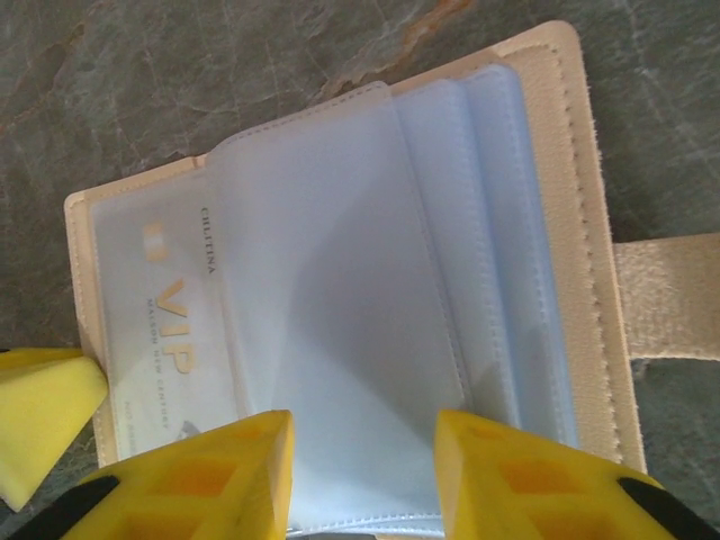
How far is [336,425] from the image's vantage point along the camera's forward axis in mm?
98

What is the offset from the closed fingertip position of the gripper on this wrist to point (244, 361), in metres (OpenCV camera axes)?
(-0.030, -0.011, 0.017)

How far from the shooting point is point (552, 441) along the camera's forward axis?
0.247 ft

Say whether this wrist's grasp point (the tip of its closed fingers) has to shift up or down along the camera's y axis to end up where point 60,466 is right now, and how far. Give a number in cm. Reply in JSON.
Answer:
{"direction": "down", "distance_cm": 4.5}

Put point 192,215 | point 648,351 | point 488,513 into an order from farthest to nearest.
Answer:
1. point 192,215
2. point 648,351
3. point 488,513

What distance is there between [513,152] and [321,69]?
0.057 meters

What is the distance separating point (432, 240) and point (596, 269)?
1.19 inches

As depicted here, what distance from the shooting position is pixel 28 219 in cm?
17.7

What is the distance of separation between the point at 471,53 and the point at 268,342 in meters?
0.079

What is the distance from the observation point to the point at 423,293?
0.089m

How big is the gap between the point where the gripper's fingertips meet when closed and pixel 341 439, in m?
0.008

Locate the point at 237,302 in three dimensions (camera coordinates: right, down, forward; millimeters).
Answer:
(-31, 9, 109)

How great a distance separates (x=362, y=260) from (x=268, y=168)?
32 millimetres

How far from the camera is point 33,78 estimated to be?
17.2cm

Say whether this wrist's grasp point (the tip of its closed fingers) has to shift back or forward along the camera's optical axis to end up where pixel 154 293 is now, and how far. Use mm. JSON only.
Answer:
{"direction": "forward", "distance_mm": 35}

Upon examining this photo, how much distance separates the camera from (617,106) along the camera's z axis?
82mm

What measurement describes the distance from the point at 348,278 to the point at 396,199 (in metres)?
0.020

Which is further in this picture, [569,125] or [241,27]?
[241,27]

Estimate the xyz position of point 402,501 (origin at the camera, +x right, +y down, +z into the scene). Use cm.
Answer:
(0.8, 5.1, 9.5)

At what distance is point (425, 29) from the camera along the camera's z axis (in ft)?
0.323

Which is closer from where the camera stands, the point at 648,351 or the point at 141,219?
the point at 648,351

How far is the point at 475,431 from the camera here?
0.079 metres

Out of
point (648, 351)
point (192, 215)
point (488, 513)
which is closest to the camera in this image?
point (488, 513)

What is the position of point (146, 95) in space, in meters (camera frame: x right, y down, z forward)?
(-0.071, -0.056, 0.142)

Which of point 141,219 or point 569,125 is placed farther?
point 141,219

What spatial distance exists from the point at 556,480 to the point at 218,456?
0.178 ft

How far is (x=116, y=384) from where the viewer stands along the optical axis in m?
0.139
